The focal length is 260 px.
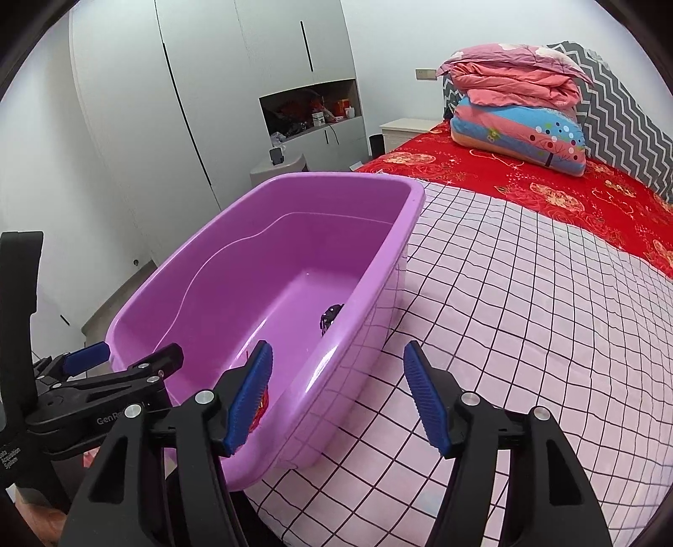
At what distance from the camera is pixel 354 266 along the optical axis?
1.386 feet

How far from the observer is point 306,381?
0.14 meters

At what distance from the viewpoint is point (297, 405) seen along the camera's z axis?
0.415ft

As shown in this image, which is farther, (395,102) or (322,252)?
(395,102)

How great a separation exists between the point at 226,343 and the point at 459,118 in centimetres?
113.5

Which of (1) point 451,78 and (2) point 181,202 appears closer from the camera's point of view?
(1) point 451,78

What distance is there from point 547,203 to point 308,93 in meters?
2.14

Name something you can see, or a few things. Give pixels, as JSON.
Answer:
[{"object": "watch", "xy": [330, 318]}]

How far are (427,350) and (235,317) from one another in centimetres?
28.4

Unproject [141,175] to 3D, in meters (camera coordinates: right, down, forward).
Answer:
(-1.043, -0.591, 0.977)

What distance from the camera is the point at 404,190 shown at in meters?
0.29

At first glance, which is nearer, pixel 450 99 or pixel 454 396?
pixel 454 396

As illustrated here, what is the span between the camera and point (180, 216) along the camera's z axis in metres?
1.26

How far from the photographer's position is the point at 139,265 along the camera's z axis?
62.43 inches

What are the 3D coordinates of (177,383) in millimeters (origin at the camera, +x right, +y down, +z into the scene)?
(-211, 127, 274)

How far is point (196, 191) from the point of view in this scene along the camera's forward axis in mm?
1268

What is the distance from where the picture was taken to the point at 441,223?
0.53 meters

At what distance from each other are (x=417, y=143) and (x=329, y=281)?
0.97 meters
